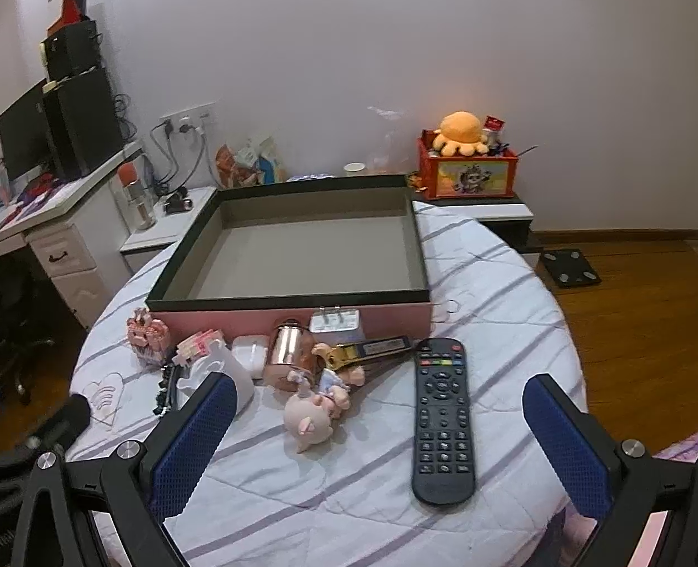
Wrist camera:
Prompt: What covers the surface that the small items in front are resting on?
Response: They rest on a white quilted cloth with greyish stripes.

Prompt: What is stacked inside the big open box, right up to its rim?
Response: Nothing is stacked in it, as the big open box is empty.

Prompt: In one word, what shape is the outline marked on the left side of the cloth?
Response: Heart

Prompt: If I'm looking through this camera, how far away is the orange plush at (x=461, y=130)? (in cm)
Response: Maybe 101.1 centimetres.

